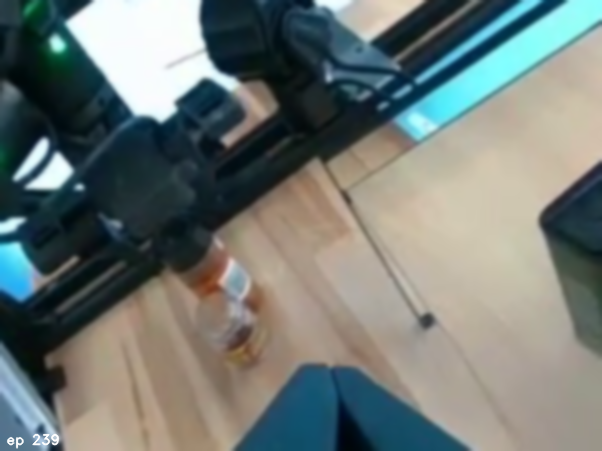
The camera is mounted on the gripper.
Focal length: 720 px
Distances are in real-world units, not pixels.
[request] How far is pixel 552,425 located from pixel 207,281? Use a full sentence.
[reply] Between pixel 552,425 and pixel 207,281, the distance is 32.5 cm.
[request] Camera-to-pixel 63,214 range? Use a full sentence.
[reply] Looking through the camera, pixel 63,214 is about 46.9 cm away.
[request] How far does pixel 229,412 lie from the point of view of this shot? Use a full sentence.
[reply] Looking through the camera, pixel 229,412 is about 55.5 cm away.
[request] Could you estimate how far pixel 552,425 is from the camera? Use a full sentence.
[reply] Pixel 552,425 sits 29.3 cm from the camera.
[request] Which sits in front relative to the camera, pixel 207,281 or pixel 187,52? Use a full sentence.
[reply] Between pixel 207,281 and pixel 187,52, the one closer to the camera is pixel 207,281.
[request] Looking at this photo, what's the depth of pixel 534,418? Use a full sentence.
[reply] The camera's distance to pixel 534,418 comes out to 29.8 cm.
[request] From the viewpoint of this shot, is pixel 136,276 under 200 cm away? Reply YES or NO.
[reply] YES
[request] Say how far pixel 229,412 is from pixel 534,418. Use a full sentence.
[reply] The straight-line distance between pixel 229,412 and pixel 534,418 is 30.6 cm.
